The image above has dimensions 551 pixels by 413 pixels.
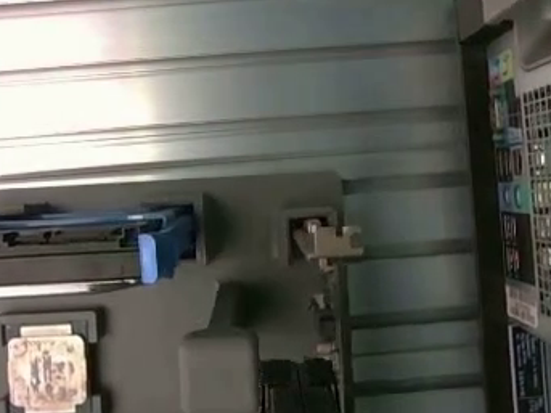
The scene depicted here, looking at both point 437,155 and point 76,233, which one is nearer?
point 76,233

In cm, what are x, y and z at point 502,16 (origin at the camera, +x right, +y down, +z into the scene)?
(11.1, -9.3, 30.7)

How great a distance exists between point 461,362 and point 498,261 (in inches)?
2.57

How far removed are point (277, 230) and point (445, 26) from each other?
0.158 metres

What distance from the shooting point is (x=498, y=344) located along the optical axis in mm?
365

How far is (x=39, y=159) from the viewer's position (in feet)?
1.206

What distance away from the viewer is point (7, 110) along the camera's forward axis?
14.41 inches

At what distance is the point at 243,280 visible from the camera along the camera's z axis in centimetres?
36.7

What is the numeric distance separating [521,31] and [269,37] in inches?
5.49

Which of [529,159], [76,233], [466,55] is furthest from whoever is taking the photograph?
[466,55]

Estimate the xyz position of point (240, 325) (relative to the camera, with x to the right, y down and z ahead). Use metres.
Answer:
(-0.015, 0.051, 0.275)

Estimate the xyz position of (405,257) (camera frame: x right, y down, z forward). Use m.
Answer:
(0.076, 0.030, 0.377)

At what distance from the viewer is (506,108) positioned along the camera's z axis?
33.8 cm

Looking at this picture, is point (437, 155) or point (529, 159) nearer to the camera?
point (529, 159)

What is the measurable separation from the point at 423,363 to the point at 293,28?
0.213 meters

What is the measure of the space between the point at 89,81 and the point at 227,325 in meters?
0.191

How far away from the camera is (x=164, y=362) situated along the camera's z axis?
366 mm

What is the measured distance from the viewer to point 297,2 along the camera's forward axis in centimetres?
37.1

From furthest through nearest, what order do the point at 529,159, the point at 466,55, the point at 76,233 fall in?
the point at 466,55
the point at 529,159
the point at 76,233

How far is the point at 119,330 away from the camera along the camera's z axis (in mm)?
364

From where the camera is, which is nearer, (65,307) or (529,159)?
(529,159)

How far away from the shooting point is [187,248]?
30.5cm

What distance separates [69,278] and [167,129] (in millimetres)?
169
